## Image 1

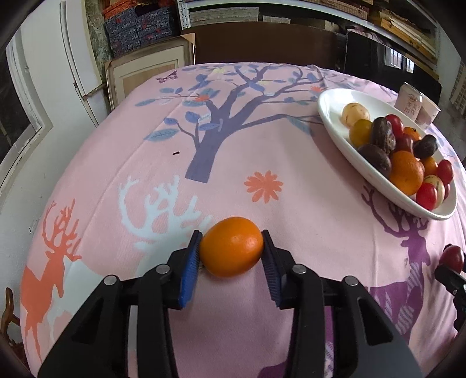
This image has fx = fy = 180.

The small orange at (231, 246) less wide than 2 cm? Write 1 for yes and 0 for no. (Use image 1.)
0
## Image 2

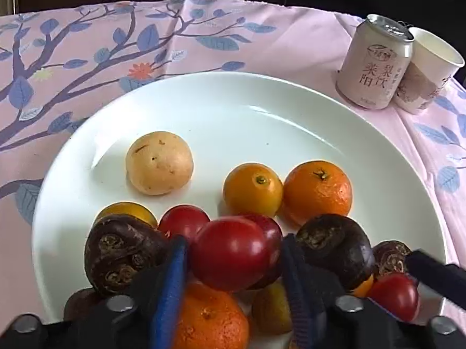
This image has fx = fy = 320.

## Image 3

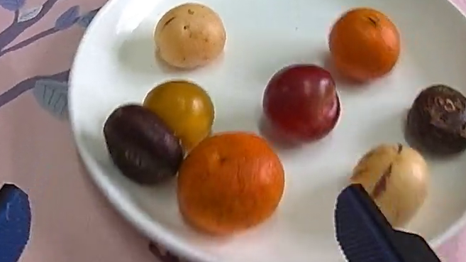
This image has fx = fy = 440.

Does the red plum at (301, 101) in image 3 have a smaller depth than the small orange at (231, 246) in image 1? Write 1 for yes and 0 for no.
0
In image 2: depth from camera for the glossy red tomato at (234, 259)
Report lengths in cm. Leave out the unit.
10.9
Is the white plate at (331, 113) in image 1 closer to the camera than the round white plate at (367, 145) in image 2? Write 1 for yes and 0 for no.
1
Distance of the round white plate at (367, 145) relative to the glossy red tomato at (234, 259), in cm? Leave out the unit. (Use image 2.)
17.7
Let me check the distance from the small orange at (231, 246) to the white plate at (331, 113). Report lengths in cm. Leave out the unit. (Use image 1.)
21.8
